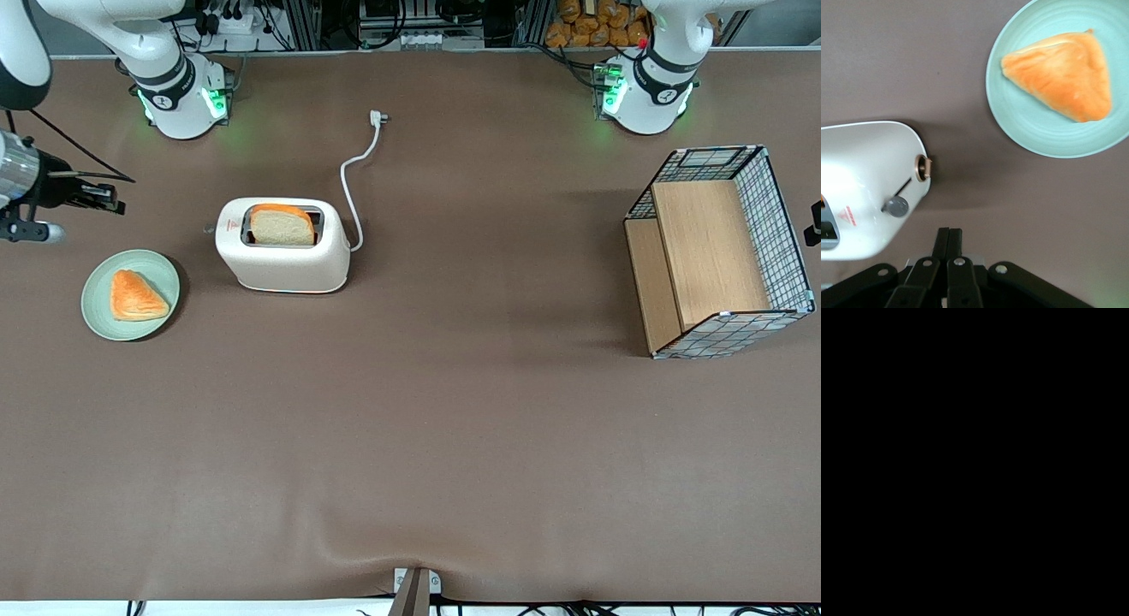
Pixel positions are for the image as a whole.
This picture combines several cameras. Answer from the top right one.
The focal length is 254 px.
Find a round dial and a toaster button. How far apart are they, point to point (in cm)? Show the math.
Round dial: at (924, 168), depth: about 36.2 cm
Toaster button: at (895, 205), depth: about 25.9 cm
Gap in the image plane: about 3.5 cm
Depth gap = 36.2 - 25.9 = 10.3 cm
Straight-line distance = sqrt(gap in the image plane^2 + depth gap^2) = sqrt(3.5^2 + 10.3^2) = 10.9 cm
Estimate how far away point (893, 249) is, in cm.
48.5
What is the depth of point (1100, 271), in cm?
41.8
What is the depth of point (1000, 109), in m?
0.338
